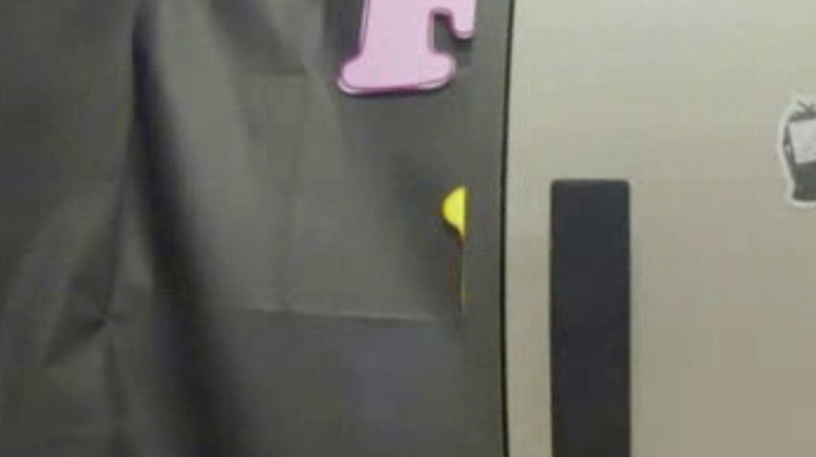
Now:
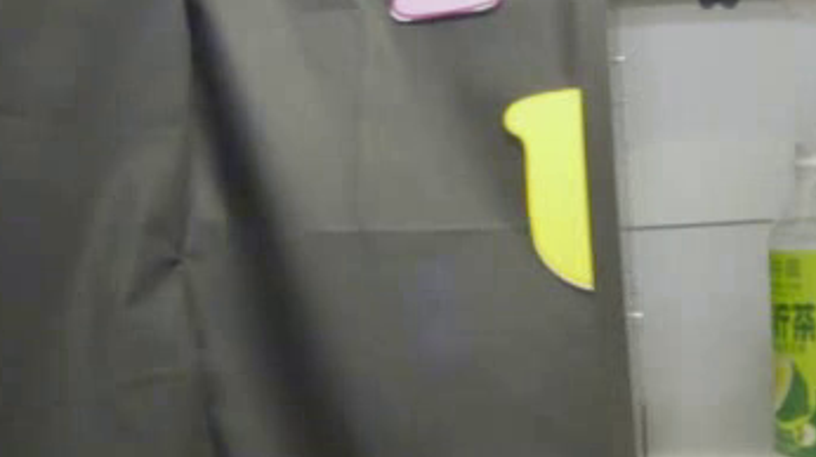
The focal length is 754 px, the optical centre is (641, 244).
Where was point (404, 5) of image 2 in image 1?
[352, 76]
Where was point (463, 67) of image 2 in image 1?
[406, 147]
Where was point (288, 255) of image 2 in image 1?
[211, 327]
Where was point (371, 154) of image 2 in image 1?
[303, 229]
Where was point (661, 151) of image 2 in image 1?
hidden
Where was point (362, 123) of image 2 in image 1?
[297, 195]
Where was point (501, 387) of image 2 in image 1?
out of view
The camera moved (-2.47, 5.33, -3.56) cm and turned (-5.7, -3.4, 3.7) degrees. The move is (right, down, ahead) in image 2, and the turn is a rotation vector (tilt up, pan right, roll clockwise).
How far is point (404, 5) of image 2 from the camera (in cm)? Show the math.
Match in image 1: (352, 76)
Lens distortion: too large to triangulate
Estimated depth ≈ 108.1 cm
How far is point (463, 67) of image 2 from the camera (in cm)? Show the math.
Match in image 1: (406, 147)
Lens distortion: too large to triangulate
Estimated depth ≈ 106.1 cm
